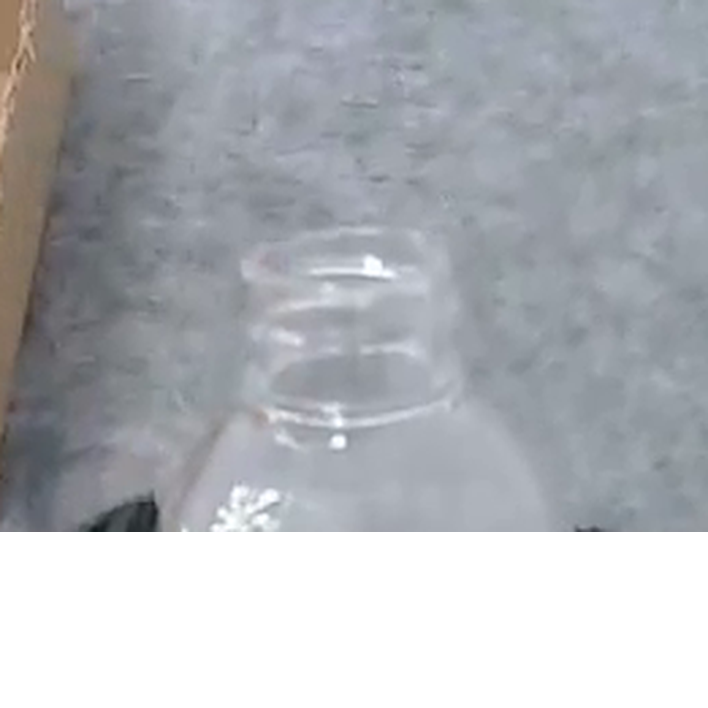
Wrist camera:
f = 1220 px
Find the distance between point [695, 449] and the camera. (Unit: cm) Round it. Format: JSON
{"estimate_cm": 29}
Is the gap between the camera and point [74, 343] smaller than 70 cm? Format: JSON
{"estimate": true}
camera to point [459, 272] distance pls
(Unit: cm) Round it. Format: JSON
{"estimate_cm": 32}
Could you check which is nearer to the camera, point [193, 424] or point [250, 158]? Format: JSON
{"estimate": "point [193, 424]"}
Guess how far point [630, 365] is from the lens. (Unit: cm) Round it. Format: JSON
{"estimate_cm": 30}
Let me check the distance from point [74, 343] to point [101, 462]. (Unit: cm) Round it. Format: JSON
{"estimate_cm": 4}
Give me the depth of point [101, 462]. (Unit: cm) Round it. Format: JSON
{"estimate_cm": 28}
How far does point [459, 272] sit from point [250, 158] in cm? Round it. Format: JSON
{"estimate_cm": 7}
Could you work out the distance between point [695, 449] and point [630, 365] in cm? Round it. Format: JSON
{"estimate_cm": 3}
